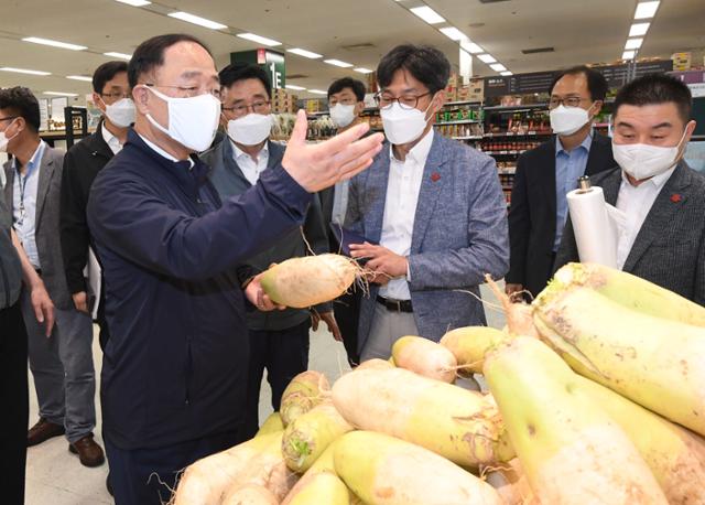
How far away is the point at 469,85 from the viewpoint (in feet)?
31.5

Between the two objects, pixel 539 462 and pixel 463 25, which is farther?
pixel 463 25

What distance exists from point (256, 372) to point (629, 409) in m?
1.90

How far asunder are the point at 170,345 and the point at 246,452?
0.47 metres

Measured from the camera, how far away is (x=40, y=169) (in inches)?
125

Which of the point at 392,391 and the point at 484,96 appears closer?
the point at 392,391

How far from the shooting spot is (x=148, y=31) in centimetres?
1167

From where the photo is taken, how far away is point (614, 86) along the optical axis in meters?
8.16

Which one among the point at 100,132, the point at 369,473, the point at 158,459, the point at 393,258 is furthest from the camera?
the point at 100,132

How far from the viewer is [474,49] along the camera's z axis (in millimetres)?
15633

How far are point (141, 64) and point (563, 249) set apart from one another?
1.58 meters

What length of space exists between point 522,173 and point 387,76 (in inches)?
57.0

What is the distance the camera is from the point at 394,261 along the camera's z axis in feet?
5.96

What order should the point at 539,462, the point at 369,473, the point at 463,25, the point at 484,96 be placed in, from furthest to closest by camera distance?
the point at 463,25 → the point at 484,96 → the point at 369,473 → the point at 539,462

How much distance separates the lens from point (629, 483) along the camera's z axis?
55 cm

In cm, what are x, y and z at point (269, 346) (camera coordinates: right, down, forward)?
(-37, 42, 241)

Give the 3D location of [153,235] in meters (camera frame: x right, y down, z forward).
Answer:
(-0.43, -0.04, 1.18)

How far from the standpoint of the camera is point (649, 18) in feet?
40.1

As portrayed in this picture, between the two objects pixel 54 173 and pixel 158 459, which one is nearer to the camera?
pixel 158 459

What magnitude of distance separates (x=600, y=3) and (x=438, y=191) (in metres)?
10.8

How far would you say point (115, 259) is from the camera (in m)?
1.36

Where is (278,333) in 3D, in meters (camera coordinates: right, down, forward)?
(-0.33, 0.36, 2.40)

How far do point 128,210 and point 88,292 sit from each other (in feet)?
6.87
